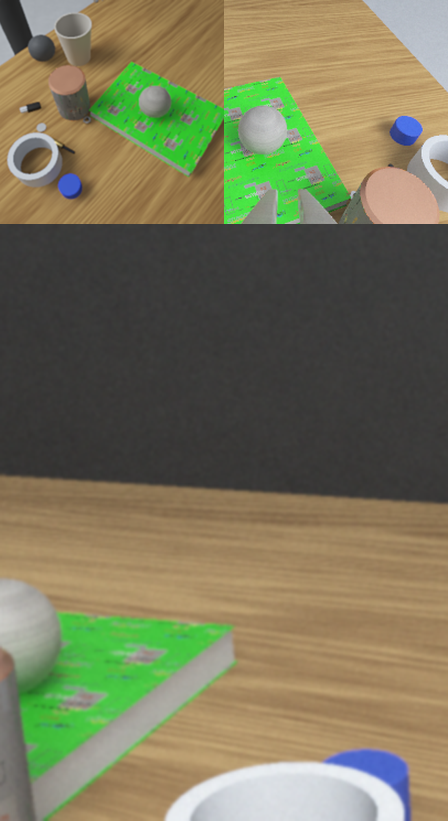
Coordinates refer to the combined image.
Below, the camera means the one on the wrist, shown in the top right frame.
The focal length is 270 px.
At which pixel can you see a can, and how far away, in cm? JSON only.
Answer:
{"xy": [390, 215], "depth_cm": 25.7}

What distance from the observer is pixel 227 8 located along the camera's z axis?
0.660 metres

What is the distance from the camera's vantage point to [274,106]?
0.430 metres

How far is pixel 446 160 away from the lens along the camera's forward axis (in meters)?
0.458

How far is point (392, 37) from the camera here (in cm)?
69.4

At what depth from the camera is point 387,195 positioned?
0.271m

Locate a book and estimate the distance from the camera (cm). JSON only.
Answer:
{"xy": [253, 172], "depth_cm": 34.2}

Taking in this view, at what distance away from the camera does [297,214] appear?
320mm

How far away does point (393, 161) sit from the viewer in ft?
1.442

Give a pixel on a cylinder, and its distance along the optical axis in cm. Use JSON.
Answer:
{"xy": [405, 130], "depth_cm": 45.1}

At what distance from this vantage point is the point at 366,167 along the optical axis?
1.382 ft

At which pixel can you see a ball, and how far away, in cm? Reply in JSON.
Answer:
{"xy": [261, 129], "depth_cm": 32.0}
